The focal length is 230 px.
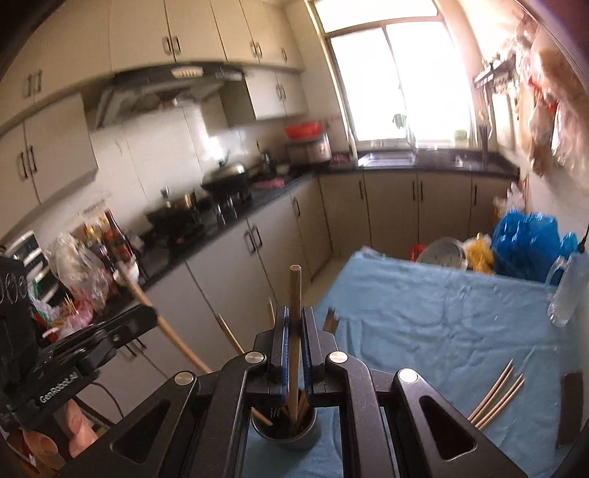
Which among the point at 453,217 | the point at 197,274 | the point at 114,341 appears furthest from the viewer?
the point at 453,217

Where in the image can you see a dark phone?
[570, 408]

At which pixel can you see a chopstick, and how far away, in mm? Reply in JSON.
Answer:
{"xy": [295, 313], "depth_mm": 117}

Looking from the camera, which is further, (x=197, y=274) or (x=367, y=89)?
(x=367, y=89)

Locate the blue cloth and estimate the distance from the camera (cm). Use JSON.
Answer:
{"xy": [434, 313], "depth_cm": 39.8}

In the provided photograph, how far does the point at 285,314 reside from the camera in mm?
112

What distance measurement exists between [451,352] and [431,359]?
4.5cm

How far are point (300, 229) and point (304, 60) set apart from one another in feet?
5.357

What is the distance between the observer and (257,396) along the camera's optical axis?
0.066 metres

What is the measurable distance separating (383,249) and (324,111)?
4.407ft

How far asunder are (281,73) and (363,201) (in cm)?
129.7

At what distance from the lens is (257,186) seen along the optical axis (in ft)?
4.889

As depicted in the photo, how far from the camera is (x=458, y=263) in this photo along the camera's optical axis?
0.658m

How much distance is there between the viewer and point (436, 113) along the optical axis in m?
1.279

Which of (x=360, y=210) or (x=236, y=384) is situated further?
(x=360, y=210)

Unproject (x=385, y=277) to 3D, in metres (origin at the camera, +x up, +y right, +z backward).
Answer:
(-0.059, 0.241, -0.535)

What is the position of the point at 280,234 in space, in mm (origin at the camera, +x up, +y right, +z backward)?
(119, -58, -1350)

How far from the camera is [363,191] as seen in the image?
1.468m

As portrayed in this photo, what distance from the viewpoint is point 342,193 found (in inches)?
61.96

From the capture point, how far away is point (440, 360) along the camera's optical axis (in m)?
0.307
